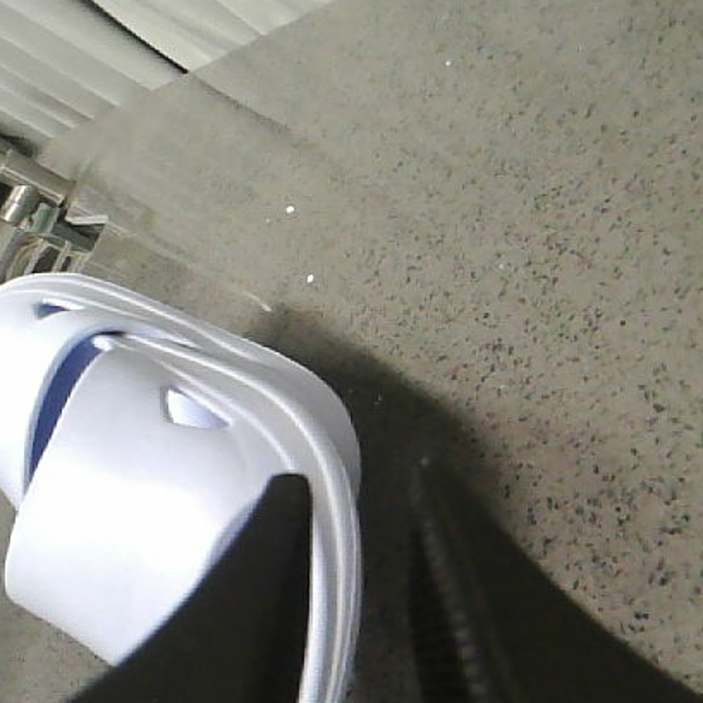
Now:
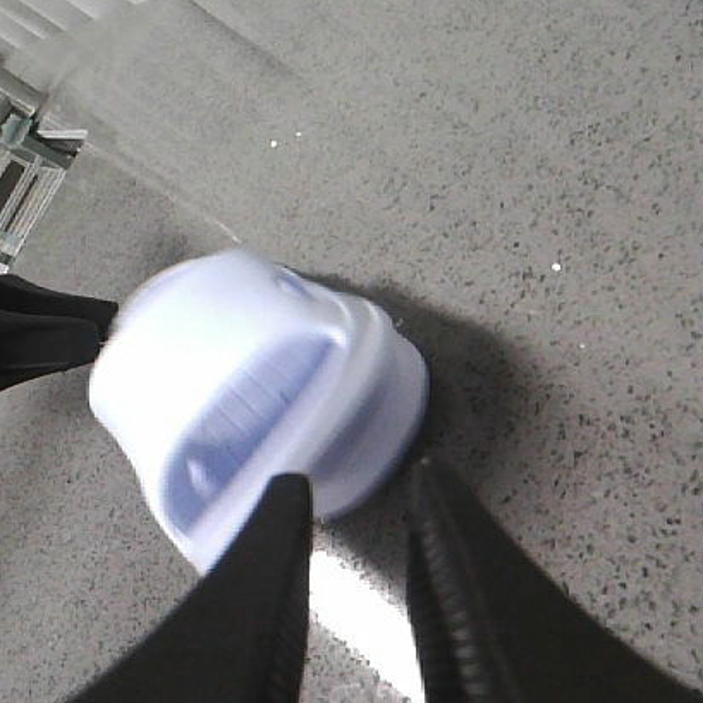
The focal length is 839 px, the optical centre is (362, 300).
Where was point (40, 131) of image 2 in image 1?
[68, 218]
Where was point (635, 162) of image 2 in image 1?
[596, 224]
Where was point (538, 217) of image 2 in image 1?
[506, 285]
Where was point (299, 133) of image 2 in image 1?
[290, 208]
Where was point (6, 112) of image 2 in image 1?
[35, 202]
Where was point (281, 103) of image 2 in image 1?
[274, 179]
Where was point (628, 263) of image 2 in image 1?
[591, 332]
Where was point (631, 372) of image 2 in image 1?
[597, 449]
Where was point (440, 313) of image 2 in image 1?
[416, 389]
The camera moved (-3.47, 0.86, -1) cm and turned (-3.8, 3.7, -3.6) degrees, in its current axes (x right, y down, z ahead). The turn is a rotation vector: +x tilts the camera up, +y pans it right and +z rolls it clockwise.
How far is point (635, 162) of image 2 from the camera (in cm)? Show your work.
Same point in image 1: (596, 224)
Lens distortion: small
Without the rotation = (596, 224) rotated by (3.8, -3.7, 3.6) degrees = (546, 182)
Disparity in x = 546 - 635 = -89 px
Pixels from centre = 546 - 362 = 184 px
Depth = (focal length * move right - pixels from centre * move ahead) / disparity = (839 * (-3.47) - 184 * (-1)) / (-89) = (-2911.33 - (-184)) / (-89) = -2727.33 / (-89) = 30.6 cm
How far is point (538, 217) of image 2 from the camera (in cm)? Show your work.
Same point in image 1: (506, 285)
Lens distortion: small
Without the rotation = (506, 285) rotated by (3.8, -3.7, 3.6) degrees = (454, 237)
Disparity in x = 454 - 538 = -84 px
Pixels from centre = 454 - 362 = 92 px
Depth = (focal length * move right - pixels from centre * move ahead) / disparity = (839 * (-3.47) - 92 * (-1)) / (-84) = (-2911.33 - (-92)) / (-84) = -2819.33 / (-84) = 33.6 cm
